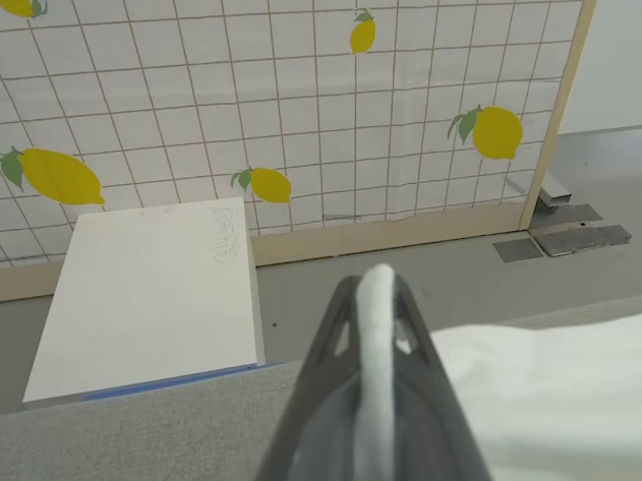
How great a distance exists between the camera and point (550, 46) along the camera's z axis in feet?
2.031

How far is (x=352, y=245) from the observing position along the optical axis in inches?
30.88

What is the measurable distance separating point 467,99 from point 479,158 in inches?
3.92

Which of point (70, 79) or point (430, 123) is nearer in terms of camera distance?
point (70, 79)

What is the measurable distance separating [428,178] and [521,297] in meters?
0.220

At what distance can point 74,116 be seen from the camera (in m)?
0.585

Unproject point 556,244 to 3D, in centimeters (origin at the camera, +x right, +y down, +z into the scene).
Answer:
(38.1, 0.6, 79.0)

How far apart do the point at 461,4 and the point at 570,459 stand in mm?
529

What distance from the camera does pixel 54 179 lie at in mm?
632

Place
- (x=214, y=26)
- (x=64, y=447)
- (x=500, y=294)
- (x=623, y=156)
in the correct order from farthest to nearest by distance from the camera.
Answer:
(x=623, y=156), (x=500, y=294), (x=214, y=26), (x=64, y=447)

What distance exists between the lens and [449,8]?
0.573 m

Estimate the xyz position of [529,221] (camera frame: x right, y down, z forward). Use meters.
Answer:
(0.354, -0.034, 0.834)

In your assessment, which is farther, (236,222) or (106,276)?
(236,222)

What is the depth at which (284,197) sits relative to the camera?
707 mm

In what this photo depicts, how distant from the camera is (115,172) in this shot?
0.640 metres

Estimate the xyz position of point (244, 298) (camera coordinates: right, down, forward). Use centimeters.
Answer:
(-8.3, 6.3, 55.5)

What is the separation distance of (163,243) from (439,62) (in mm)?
405

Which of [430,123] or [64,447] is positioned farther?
[430,123]

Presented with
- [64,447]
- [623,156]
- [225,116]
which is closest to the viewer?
[64,447]

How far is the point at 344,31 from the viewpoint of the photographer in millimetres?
571

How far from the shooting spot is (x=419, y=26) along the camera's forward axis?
58.0cm

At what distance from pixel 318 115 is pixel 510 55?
251 mm

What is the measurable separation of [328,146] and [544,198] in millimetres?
386
